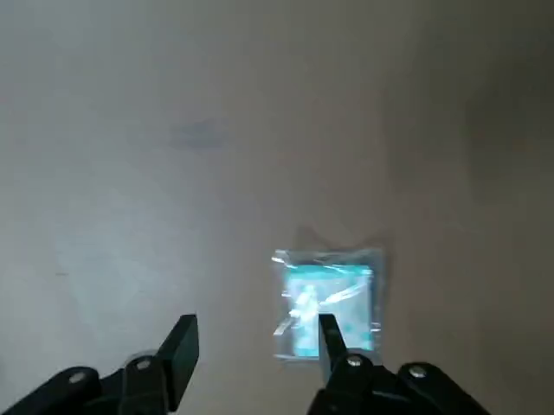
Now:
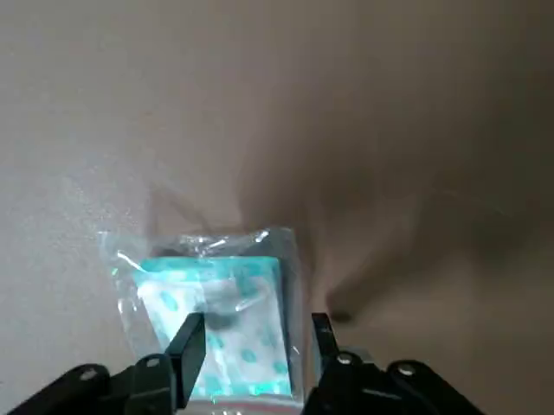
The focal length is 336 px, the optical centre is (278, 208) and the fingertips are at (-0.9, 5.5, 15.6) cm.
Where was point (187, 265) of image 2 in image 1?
[317, 269]
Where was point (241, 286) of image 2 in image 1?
[346, 283]
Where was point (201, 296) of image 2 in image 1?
[322, 288]
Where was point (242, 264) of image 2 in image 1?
[348, 269]
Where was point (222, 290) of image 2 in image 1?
[335, 285]
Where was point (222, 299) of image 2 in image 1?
[334, 290]
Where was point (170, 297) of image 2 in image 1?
[304, 288]
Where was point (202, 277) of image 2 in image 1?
[324, 277]
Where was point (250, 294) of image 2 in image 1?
[352, 288]
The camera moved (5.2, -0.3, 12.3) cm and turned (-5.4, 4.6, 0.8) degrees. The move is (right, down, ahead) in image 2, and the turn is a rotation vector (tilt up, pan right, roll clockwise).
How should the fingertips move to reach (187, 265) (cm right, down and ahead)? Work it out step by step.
Match in image 1: (317, 269)
Lens distortion: small
Corrected for the turn = (317, 269) rotated by (5.4, -4.6, -0.8) degrees = (290, 236)
Parallax in x = 290 - 187 = 103 px
Pixels from centre = 290 - 278 = 12 px
Depth = (focal length * move right - pixels from centre * move ahead) / parallax = (336 * 5.2 - 12 * 12.3) / 103 = (1747.2 - 147.6) / 103 = 1599.6 / 103 = 15.5 cm
Right of the camera = (x - centre x) * depth / focal length = (187 - 278) * 15.5 / 336 = -4.2 cm
Down from the camera = (y - centre y) * depth / focal length = (265 - 208) * 15.5 / 336 = 2.6 cm
From the fingertips = (right, down, depth) - fingertips = (-4.2, 2.6, 15.5) - (-0.9, 5.5, 15.6) = (-3.3, -2.9, -0.1) cm
Between the fingers? no
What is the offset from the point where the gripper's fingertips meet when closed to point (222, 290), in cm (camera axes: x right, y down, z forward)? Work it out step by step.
Match in image 1: (335, 285)
Lens distortion: small
Corrected for the turn = (335, 285) rotated by (5.4, -4.6, -0.8) degrees = (308, 251)
Parallax in x = 308 - 222 = 86 px
Pixels from centre = 308 - 278 = 30 px
Depth = (focal length * move right - pixels from centre * move ahead) / parallax = (336 * 5.2 - 30 * 12.3) / 86 = (1747.2 - 369) / 86 = 1378.2 / 86 = 16.0 cm
Right of the camera = (x - centre x) * depth / focal length = (222 - 278) * 16.0 / 336 = -2.7 cm
Down from the camera = (y - centre y) * depth / focal length = (290 - 208) * 16.0 / 336 = 3.9 cm
From the fingertips = (right, down, depth) - fingertips = (-2.7, 3.9, 16.0) - (-0.9, 5.5, 15.6) = (-1.8, -1.6, 0.4) cm
Between the fingers? maybe
